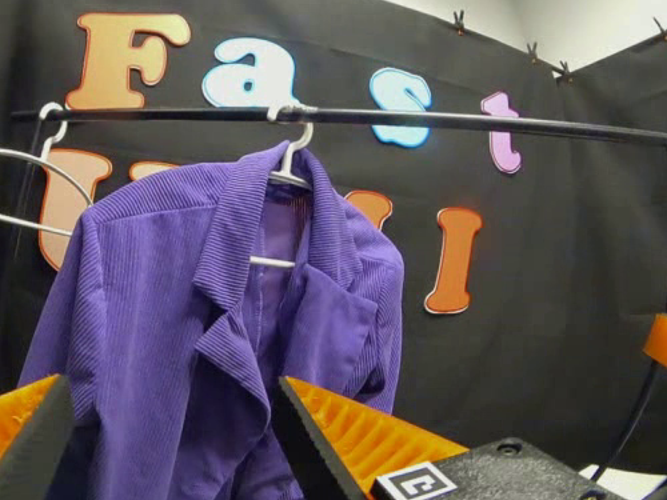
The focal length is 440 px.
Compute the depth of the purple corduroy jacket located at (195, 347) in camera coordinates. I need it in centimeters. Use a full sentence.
From the lens, the purple corduroy jacket located at (195, 347) is about 32 cm away.
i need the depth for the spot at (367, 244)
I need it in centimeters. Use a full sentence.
The spot at (367, 244) lies at roughly 49 cm from the camera.
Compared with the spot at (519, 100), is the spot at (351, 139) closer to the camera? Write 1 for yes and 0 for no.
1
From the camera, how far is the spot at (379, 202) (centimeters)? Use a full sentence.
Judging by eye, the spot at (379, 202) is 99 cm from the camera.
